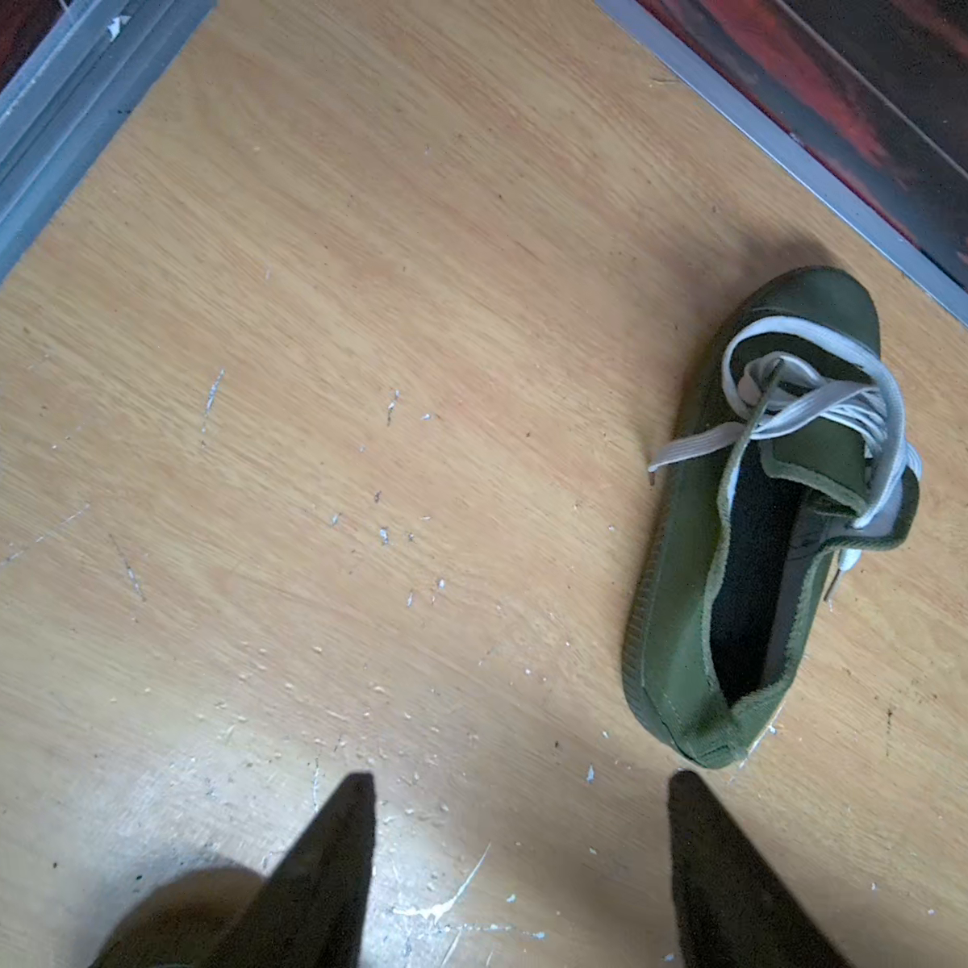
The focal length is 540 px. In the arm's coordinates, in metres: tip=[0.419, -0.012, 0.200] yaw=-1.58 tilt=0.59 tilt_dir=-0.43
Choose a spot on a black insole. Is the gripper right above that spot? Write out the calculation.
Black insole: pixel (768, 498)
Where the gripper would land: (409, 618)
Offset right in the picture ≈ 0.169 m
Offset up in the picture ≈ 0.056 m
Picture right, in the arm's axes = (cos(yaw), sin(yaw)) = (cos(-1.58), sin(-1.58)) = (-0.009, -1.000)
Picture up, in the arm's axes = (-sin(yaw), cos(yaw)) = (1.000, -0.009)
Move = offset right × picture right + offset up × picture up = 0.169 × (-0.009, -1.000) + 0.056 × (1.000, -0.009) = (0.054, -0.170) m
Target = tip + move = (0.419, -0.012) + (0.054, -0.170) = (0.473, -0.182) m
Length of the move = √(0.054² + (-0.170)²) = 0.178 m
Lined up (within 0.02 m)? 0.178 ≥ 0.02, so no
